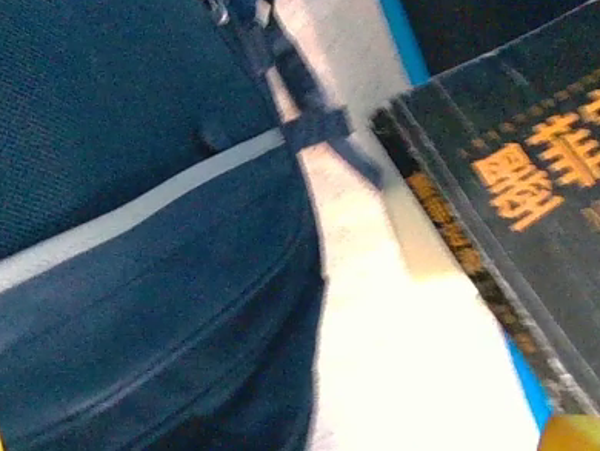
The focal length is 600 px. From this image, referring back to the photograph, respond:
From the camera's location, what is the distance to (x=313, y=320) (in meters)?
0.31

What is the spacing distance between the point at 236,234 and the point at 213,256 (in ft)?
0.06

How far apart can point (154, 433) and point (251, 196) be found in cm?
11.5

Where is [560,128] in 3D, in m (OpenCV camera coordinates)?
(0.093, -0.035, 0.219)

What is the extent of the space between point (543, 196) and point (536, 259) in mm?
24

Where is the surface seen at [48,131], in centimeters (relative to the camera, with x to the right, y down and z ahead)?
(-9.6, -3.6, 22.2)

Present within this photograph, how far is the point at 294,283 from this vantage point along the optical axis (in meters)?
0.31

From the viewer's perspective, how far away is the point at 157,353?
0.23m

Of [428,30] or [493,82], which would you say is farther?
[428,30]

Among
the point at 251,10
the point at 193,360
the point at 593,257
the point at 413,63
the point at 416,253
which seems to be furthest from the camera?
the point at 413,63

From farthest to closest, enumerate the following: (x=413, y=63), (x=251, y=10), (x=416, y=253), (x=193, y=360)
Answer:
(x=413, y=63) → (x=416, y=253) → (x=251, y=10) → (x=193, y=360)

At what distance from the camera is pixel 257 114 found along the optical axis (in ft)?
1.05

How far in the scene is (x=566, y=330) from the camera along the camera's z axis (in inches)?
7.46

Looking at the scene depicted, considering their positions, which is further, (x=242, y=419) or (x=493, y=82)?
(x=242, y=419)

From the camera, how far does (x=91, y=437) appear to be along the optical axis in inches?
7.91

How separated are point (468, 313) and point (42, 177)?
45.1 centimetres

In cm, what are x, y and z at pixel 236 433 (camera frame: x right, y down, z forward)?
(-2.7, 8.7, 25.1)

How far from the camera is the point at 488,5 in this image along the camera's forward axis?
66.4 cm

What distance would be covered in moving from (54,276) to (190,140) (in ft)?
0.33

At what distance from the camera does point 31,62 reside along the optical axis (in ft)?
0.74

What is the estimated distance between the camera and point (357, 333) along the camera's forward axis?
0.44 m

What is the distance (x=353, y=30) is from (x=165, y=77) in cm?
34.8

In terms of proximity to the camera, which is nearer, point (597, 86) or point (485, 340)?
point (597, 86)
